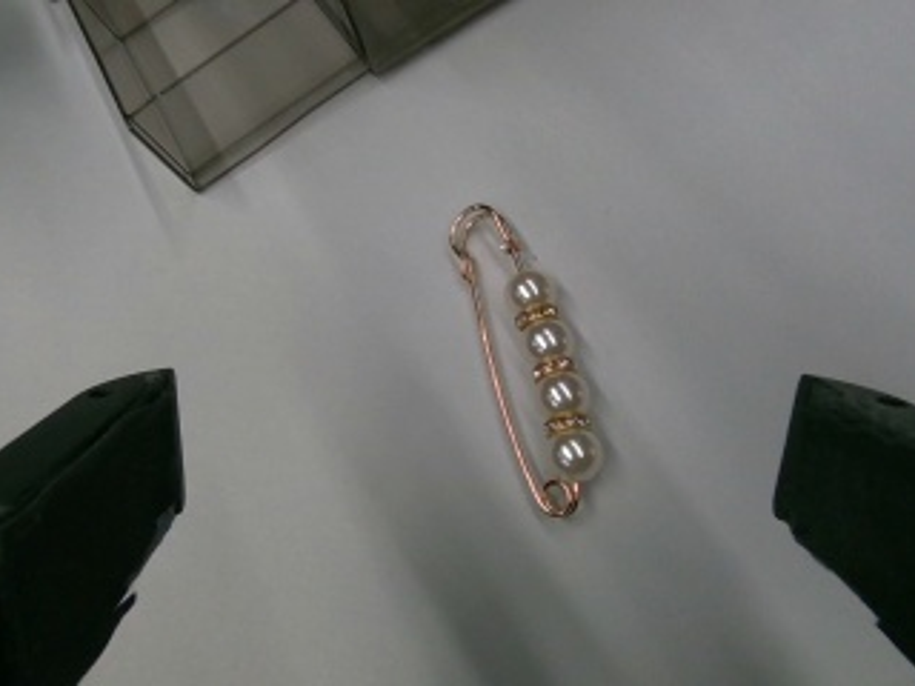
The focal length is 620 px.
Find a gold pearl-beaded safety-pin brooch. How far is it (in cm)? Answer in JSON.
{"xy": [576, 455], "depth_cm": 12.9}
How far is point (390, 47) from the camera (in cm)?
17.8
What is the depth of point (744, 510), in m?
0.122
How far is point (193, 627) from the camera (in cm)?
13.9
